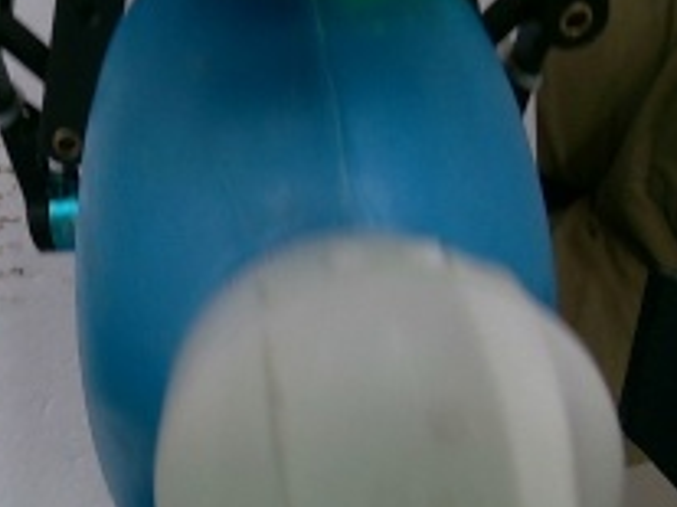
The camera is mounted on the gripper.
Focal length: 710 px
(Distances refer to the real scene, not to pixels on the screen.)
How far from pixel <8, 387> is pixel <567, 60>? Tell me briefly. The distance is about 36.6 cm.
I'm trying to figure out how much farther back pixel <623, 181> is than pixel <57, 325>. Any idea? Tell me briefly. 17.6 cm farther.
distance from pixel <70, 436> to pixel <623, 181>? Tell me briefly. It's about 35.4 cm.
